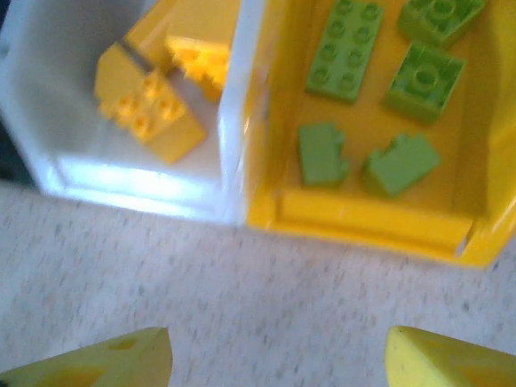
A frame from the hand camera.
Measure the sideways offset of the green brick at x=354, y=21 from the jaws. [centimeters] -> Should be 4.8 centimetres right.
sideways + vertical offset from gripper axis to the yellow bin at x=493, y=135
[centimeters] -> Shift 10.3 centimetres right and 3.5 centimetres up.
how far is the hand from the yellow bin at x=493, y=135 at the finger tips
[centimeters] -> Estimated at 14.4 centimetres.
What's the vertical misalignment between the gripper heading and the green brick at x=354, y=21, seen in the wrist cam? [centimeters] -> You need 8.6 centimetres up.
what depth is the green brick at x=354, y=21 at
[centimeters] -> The depth is 20.8 centimetres.
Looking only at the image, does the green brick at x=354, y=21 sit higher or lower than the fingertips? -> In the image, the green brick at x=354, y=21 appears higher than the fingertips.
